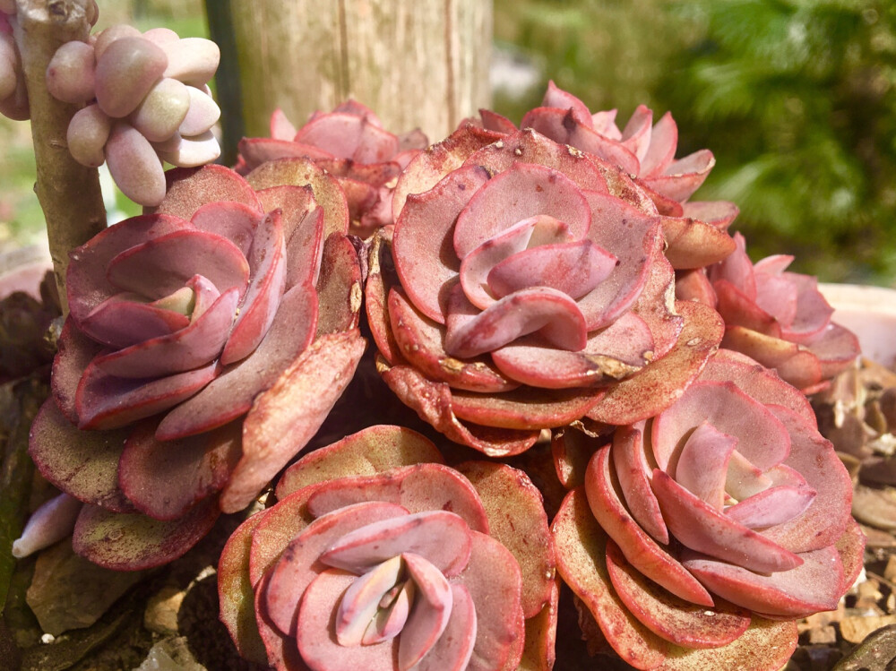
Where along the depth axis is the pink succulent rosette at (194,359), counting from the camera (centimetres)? 22 centimetres.
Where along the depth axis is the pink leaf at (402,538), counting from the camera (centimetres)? 21 centimetres.
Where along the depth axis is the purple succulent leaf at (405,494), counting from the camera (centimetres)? 22 centimetres.
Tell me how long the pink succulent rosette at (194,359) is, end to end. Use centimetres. 10 centimetres.
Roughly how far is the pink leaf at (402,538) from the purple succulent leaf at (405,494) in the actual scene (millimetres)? 16 millimetres.
